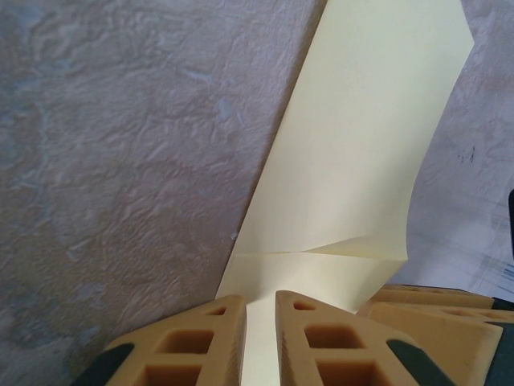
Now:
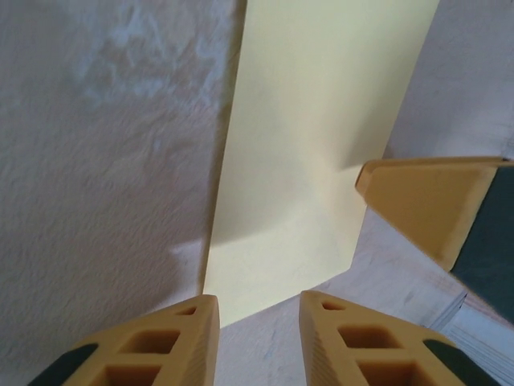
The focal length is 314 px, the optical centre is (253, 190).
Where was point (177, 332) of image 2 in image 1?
on the gripper
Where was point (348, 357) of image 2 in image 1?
on the gripper
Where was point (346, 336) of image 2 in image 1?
on the gripper
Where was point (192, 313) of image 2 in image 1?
on the gripper
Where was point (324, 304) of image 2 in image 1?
on the gripper
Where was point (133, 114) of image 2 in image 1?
out of view
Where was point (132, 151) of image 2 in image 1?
out of view
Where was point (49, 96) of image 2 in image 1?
out of view
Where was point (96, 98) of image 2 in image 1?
out of view
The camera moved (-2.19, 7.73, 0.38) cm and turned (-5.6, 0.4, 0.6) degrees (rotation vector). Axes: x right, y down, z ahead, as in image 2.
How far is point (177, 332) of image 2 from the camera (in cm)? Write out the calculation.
Match in image 1: it moves with the camera, so can't triangulate
Depth by eye: about 7.0 cm
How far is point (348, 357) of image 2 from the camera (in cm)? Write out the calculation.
Match in image 1: it moves with the camera, so can't triangulate
Depth by eye: about 5.8 cm
